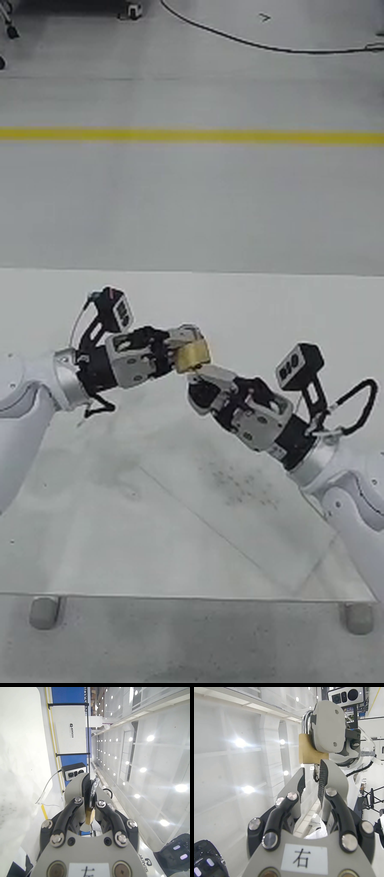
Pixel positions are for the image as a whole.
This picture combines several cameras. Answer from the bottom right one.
Operator: Can you tell how far the surface at <242, 857> is from the camera (meters)?
Robot: 3.90
Operator: Hey, which is nearer the camera, the padlock at <307, 751> or the surface at <205, 753>?
Robot: padlock at <307, 751>
Operator: Tell me how far into the scene the surface at <213, 788> sits, measured from the camera. I need it in meters.
Robot: 3.10
Operator: Estimate how far from the lens the surface at <213, 795> is. I need it in meters.
Robot: 3.13
Operator: Tell me the distance between the camera and the surface at <360, 762>. I need it in meters.
Robot: 0.21
Operator: Please report the distance between the lens and the surface at <230, 726>. I need it in meters.
Robot: 2.99
Operator: Tell me the distance between the camera and the surface at <211, 745>. I need it in meters.
Robot: 2.80
